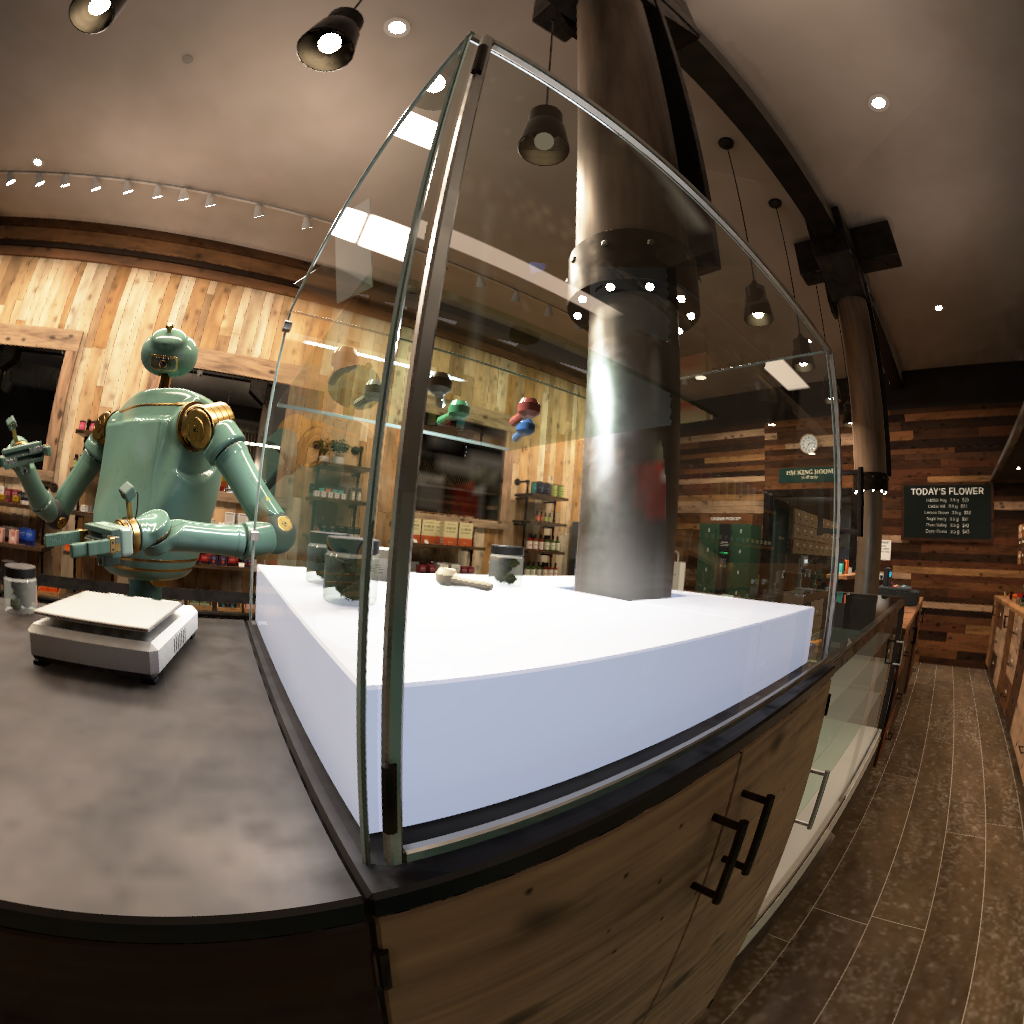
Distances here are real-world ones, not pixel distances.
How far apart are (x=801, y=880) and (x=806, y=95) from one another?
368.3 cm

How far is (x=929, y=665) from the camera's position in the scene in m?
3.817

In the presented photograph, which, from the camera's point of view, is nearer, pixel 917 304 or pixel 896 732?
pixel 896 732

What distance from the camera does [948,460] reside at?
12.947 feet

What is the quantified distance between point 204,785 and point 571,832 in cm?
24.5

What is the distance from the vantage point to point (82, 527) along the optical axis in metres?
2.785

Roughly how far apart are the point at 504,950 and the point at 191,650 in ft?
1.647

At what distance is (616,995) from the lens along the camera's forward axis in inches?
12.13

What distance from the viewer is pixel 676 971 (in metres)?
0.395

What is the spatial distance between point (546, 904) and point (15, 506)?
4.435m

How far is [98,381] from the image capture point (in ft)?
9.264

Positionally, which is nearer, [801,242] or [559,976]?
[559,976]

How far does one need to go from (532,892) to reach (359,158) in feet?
12.332

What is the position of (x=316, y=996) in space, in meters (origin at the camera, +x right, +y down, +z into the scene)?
(-0.110, 0.272, 0.137)

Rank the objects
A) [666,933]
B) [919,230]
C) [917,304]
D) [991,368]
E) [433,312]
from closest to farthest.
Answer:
[433,312] < [666,933] < [919,230] < [917,304] < [991,368]

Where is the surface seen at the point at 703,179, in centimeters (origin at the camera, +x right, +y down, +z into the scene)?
(45.0, -78.1, 81.9)

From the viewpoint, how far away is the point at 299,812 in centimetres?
22.4

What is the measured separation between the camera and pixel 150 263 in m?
2.969

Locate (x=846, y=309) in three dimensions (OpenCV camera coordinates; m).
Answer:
(2.463, -1.491, 2.536)

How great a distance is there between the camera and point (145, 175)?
7.010ft

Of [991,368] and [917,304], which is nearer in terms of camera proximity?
[917,304]

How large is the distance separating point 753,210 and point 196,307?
192.48 inches

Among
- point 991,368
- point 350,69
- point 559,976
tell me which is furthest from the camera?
point 991,368
